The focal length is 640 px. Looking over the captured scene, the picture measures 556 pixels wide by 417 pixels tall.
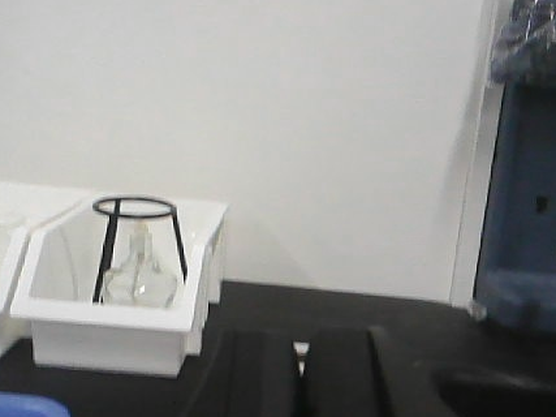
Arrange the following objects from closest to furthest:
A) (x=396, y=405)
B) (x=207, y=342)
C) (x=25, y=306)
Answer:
(x=396, y=405) → (x=25, y=306) → (x=207, y=342)

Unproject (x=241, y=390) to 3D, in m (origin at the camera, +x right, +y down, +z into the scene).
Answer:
(-0.005, 0.027, 0.097)

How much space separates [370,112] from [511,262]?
25.1cm

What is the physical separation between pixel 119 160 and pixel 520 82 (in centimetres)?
48.4

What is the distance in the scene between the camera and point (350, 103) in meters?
0.787

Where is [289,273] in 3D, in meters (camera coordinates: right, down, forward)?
(0.016, 0.085, 0.839)

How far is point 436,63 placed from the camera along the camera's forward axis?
77.0 cm

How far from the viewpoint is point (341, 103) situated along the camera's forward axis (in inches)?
31.01

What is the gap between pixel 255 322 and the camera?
0.717m

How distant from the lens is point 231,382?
0.325 ft

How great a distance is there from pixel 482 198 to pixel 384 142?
138 millimetres

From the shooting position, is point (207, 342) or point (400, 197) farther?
point (400, 197)

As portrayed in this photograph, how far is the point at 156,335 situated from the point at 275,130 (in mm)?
329

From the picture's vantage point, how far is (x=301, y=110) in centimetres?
79.3

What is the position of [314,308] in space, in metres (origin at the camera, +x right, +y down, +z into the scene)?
(0.044, 0.119, 0.769)

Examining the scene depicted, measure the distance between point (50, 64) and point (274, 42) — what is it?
27.5 centimetres

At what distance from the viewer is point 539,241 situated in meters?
0.776

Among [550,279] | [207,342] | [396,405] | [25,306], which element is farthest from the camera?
[550,279]

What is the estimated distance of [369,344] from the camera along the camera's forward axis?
112 mm

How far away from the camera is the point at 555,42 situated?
0.662m

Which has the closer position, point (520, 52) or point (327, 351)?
point (327, 351)

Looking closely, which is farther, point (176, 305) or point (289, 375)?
point (176, 305)

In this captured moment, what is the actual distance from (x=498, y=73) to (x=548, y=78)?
5.3 cm
